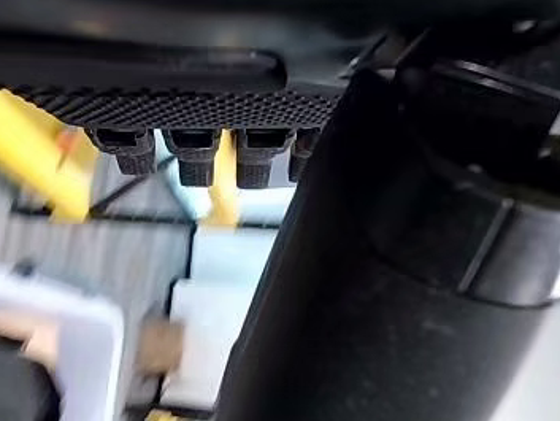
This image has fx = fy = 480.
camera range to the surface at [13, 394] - 21.0 in
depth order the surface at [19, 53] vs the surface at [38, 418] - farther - the surface at [38, 418]
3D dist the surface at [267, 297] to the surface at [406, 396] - 1.0 in
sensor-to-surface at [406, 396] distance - 2.8 in
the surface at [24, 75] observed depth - 2.5 in
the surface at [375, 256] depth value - 2.5 in
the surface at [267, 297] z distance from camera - 3.1 in
